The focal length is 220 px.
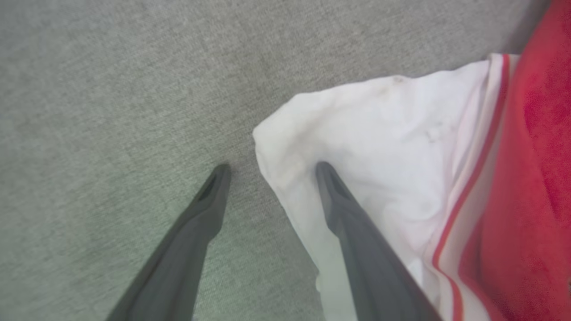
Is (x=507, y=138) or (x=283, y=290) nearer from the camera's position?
(x=507, y=138)

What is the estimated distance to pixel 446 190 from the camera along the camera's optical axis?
99mm

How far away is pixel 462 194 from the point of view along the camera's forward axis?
0.102m

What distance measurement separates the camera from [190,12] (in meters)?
0.096

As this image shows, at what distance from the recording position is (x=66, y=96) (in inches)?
3.76

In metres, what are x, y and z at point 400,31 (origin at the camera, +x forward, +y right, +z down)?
(0.100, 0.055, -0.057)

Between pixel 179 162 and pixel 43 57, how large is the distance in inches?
3.21

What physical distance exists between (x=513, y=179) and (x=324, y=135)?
3.01 inches

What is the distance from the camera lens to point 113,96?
0.096 meters

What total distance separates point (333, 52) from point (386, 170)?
5.9cm

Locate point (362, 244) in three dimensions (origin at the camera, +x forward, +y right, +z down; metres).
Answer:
(0.066, 0.024, 0.028)

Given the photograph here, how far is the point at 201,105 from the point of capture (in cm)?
9.8

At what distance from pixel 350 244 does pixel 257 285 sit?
0.063 metres

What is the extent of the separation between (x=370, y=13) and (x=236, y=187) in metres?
0.102

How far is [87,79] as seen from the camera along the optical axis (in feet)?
0.313

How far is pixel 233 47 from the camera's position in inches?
3.82

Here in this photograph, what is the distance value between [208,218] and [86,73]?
0.089 meters

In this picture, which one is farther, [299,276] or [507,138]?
[299,276]

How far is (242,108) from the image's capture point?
0.323 feet

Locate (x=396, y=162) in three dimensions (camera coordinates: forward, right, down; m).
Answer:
(0.097, 0.050, 0.004)
